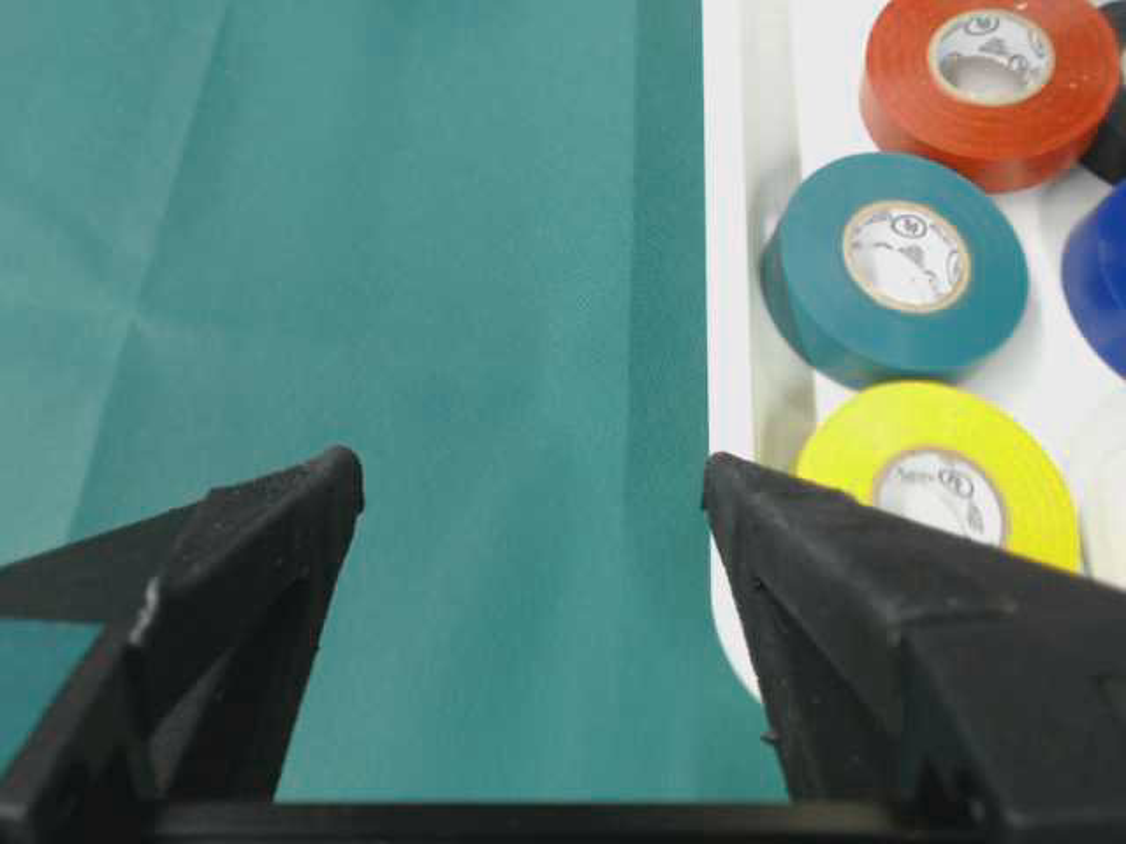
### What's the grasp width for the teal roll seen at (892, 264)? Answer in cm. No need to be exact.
7 cm.

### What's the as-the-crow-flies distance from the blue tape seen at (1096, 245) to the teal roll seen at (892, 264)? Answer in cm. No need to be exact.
6 cm.

